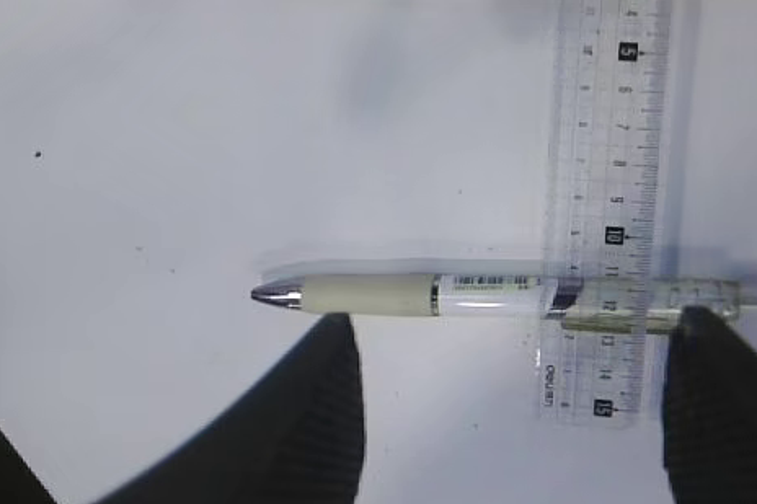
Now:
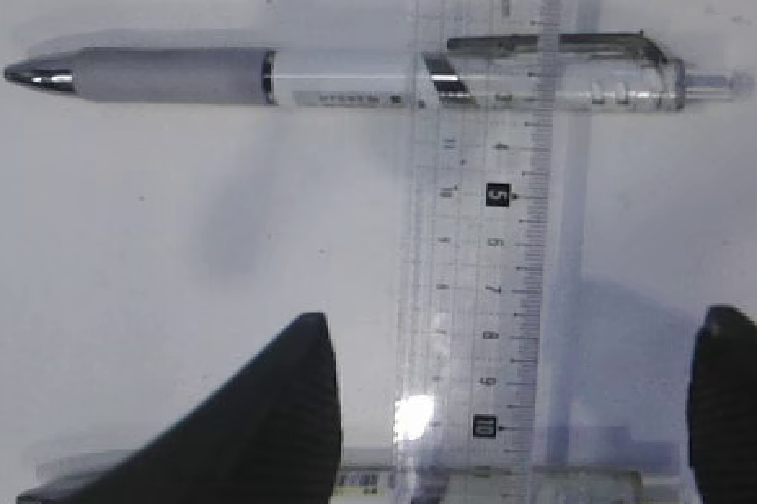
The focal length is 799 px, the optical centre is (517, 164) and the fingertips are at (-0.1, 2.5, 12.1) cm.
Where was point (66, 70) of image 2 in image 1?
out of view
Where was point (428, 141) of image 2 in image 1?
[574, 9]
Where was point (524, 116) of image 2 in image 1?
out of view
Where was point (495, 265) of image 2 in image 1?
[624, 107]
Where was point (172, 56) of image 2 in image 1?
out of view
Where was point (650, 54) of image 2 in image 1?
out of view
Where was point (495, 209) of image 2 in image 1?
[625, 63]
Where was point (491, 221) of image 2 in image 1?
[622, 72]
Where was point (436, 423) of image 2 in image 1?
[575, 232]
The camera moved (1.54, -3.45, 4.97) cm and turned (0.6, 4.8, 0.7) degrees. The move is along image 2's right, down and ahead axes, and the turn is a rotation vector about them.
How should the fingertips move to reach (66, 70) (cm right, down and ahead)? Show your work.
In image 1: out of view, so can't triangulate
Depth ≈ 16.4 cm
Right of the camera = (x − centre x) × depth / focal length = (66 − 517) × 16.4 / 799 = -9.3 cm
Down from the camera = (y − centre y) × depth / focal length = (70 − 164) × 16.4 / 799 = -1.9 cm
From the fingertips = (right, down, depth) − fingertips = (-9.3, -1.9, 16.4) − (-0.1, 2.5, 12.1) = (-9.2, -4.4, 4.3) cm
Between the fingers? no
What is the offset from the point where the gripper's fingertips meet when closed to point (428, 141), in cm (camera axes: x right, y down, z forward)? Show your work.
In image 1: (574, 9)
Lens distortion: small
With the camera's turn undone = (574, 9) rotated by (-0.6, -4.8, -0.7) degrees = (505, 18)
Parallax in y = 18 − 141 = -123 px
Pixels from centre = 18 − 164 = -146 px
Depth = (focal length × move down − pixels from centre × move ahead) / parallax = (799 × (-3.45) − (-146) × 4.97) / (-123) = (-2756.55 − (-725.62)) / (-123) = -2030.93 / (-123) = 16.5 cm
Right of the camera = (x − centre x) × depth / focal length = (428 − 517) × 16.5 / 799 = -1.8 cm
Down from the camera = (y − centre y) × depth / focal length = (141 − 164) × 16.5 / 799 = -0.5 cm
From the fingertips = (right, down, depth) − fingertips = (-1.8, -0.5, 16.5) − (-0.1, 2.5, 12.1) = (-1.7, -3.0, 4.4) cm
Between the fingers? no
